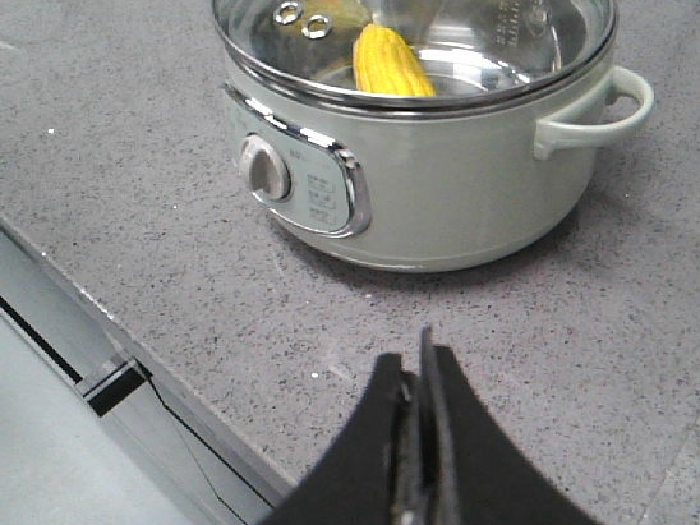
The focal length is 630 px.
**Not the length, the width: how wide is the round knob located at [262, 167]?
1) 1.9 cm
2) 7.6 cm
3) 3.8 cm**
3

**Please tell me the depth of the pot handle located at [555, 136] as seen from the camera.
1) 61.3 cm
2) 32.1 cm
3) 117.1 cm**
2

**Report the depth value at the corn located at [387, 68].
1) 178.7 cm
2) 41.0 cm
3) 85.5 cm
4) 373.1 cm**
2

